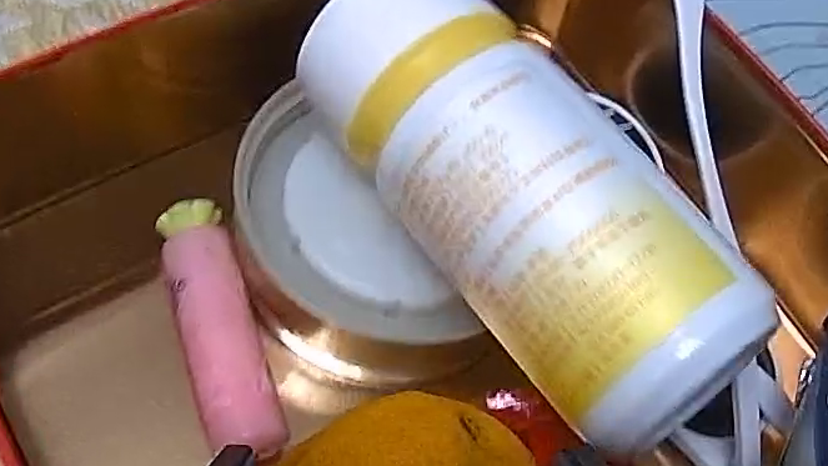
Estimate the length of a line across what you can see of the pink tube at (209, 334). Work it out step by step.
Physical size ≈ 1.8 cm
Edges: (178, 344), (257, 320)
Size in pixels = √((257 − 178)² + (344 − 320)²) = 83 px
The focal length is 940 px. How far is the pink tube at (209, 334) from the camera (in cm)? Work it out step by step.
Depth = focal length × physical size / size in pixels = 940 × 1.8 / 83 = 20.4 cm
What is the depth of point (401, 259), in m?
0.204
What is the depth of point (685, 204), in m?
0.165
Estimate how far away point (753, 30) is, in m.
0.317
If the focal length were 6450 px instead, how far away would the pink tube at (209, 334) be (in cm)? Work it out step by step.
Depth = focal length × physical size / size in pixels = 6450 × 1.8 / 83 = 139.9 cm
